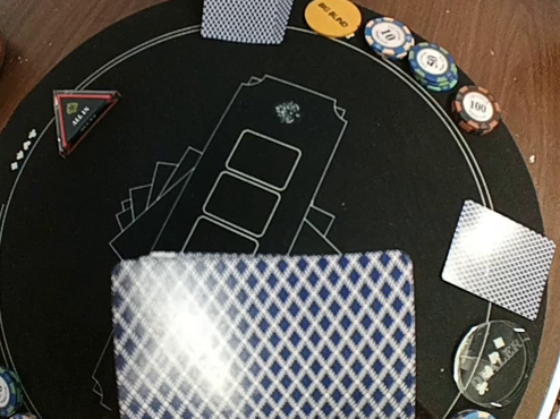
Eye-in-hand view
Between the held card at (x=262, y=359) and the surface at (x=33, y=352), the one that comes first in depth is the held card at (x=262, y=359).
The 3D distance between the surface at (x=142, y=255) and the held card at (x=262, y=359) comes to 205 millimeters.
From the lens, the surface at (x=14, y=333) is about 236 millimeters away.
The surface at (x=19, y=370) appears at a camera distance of 228 millimeters.
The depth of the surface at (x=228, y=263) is 71 millimeters.
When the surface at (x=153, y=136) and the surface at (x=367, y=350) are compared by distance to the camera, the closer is the surface at (x=367, y=350).
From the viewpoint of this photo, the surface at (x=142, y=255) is 251 millimeters away.
